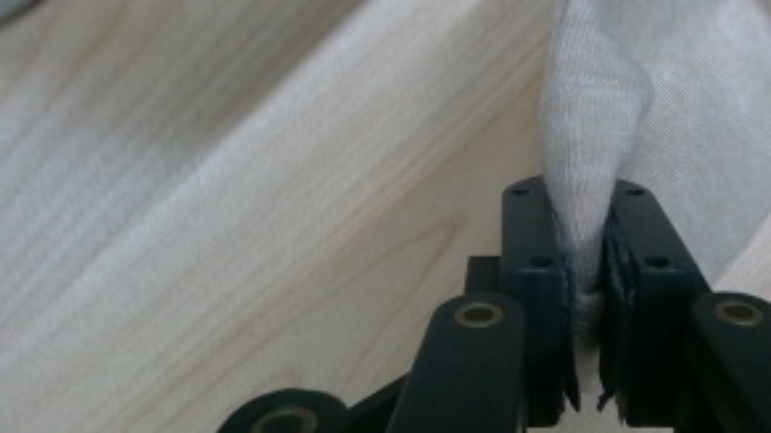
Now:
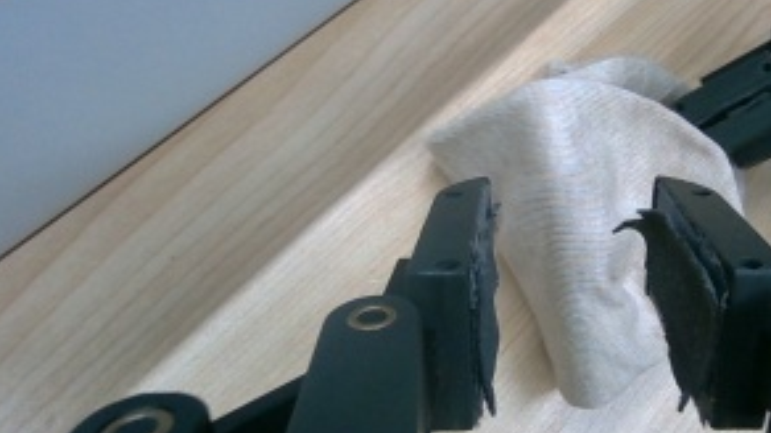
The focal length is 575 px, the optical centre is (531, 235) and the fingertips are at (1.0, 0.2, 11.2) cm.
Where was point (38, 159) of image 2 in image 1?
out of view
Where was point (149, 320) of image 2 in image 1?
[285, 15]
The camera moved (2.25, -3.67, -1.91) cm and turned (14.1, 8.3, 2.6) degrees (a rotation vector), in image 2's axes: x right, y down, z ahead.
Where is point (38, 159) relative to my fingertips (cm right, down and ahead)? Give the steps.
Match in image 1: out of view, so can't triangulate
Estimated depth ~ 12.0 cm
Right of the camera = (x - centre x) * depth / focal length = (38 - 531) * 12.0 / 575 = -10.3 cm
Down from the camera = (y - centre y) * depth / focal length = (159 - 235) * 12.0 / 575 = -1.6 cm
From the fingertips = (right, down, depth) - fingertips = (-10.3, -1.6, 12.0) - (1.0, 0.2, 11.2) = (-11.3, -1.8, 0.8) cm
Between the fingers? no
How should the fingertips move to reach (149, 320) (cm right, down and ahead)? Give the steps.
Match in image 1: (285, 15)
Lens distortion: small
With the camera's turn undone = (285, 15) rotated by (-14.1, -8.3, -2.6) degrees = (191, 169)
Shift in y = 169 - 320 = -151 px
Pixels from centre = 169 - 235 = -66 px
Depth = (focal length * move down - pixels from centre * move ahead) / shift = (575 * (-3.67) - (-66) * (-1.91)) / (-151) = (-2110.25 - 126.06) / (-151) = -2236.31 / (-151) = 14.8 cm
Right of the camera = (x - centre x) * depth / focal length = (149 - 531) * 14.8 / 575 = -9.8 cm
Down from the camera = (y - centre y) * depth / focal length = (320 - 235) * 14.8 / 575 = 2.2 cm
From the fingertips = (right, down, depth) - fingertips = (-9.8, 2.2, 14.8) - (1.0, 0.2, 11.2) = (-10.8, 2.0, 3.6) cm
Between the fingers? no
